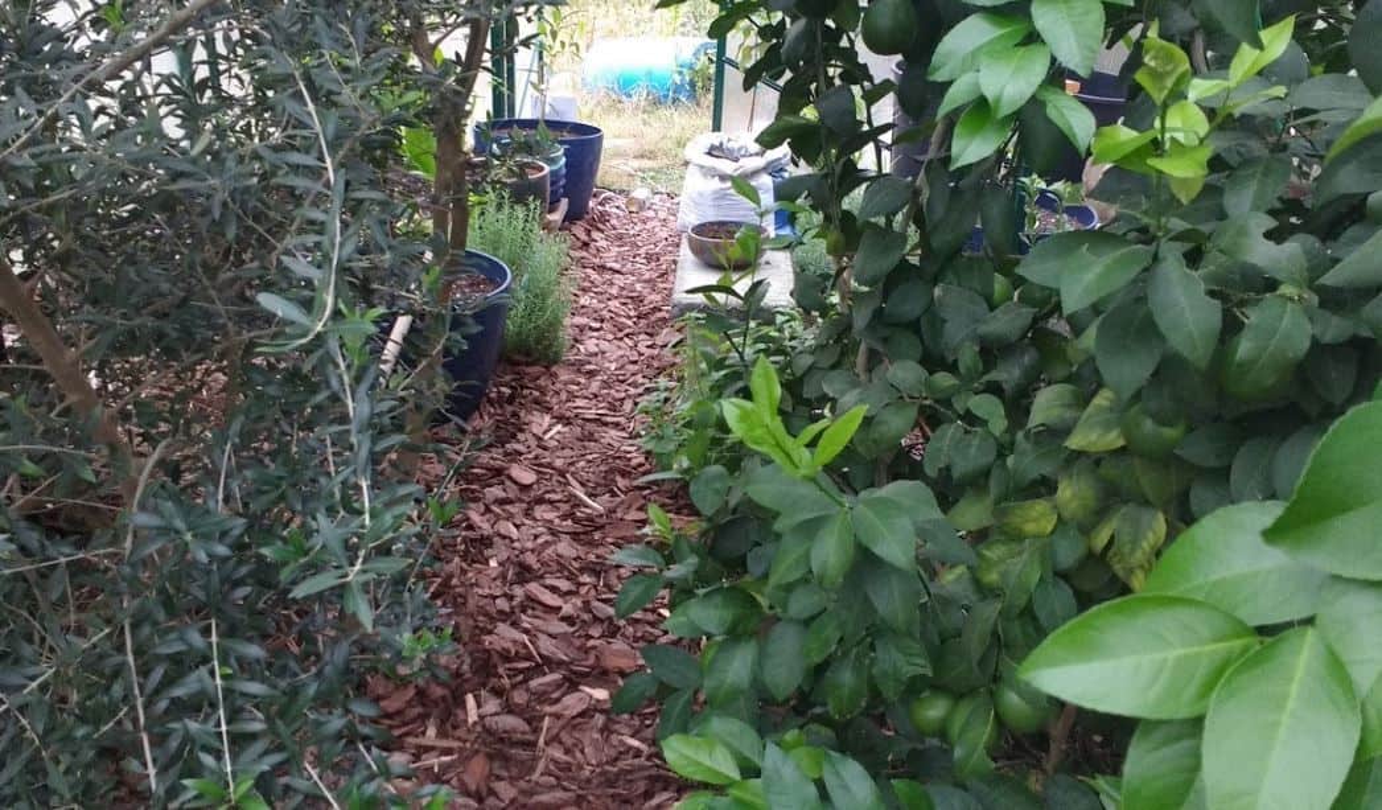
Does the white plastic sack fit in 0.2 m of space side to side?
No
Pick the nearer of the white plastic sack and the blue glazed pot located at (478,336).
The blue glazed pot
